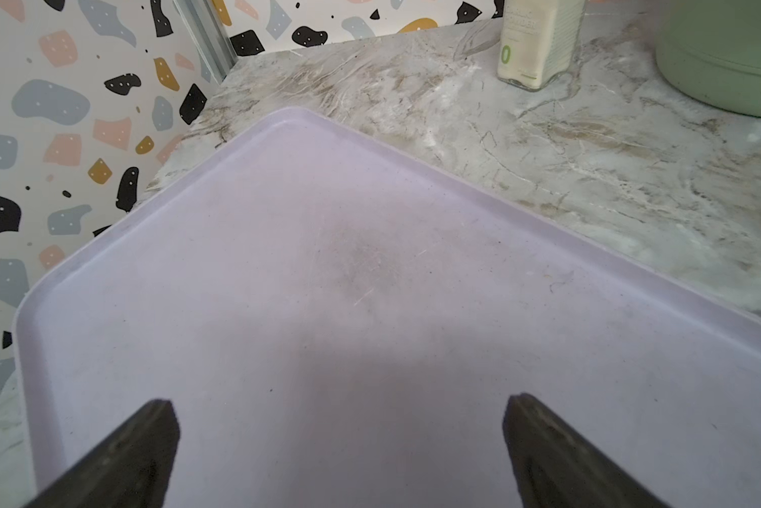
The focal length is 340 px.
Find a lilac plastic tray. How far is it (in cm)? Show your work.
Position in the image: (339, 302)
Edges: (19, 310), (733, 310)
Size in the image = 733 - 19 = 714 px
True size ≈ 42.5 cm
Depth = focal length · true size / size in the image = 340 · 42.5 / 714 = 20.2 cm
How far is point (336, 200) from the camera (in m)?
0.251
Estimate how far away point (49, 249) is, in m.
0.296
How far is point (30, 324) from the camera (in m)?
0.250
